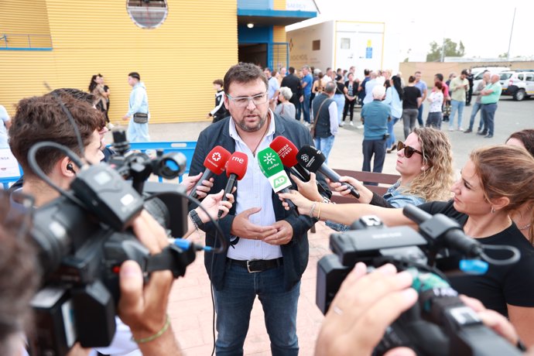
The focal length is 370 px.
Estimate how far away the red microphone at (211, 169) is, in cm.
233.2
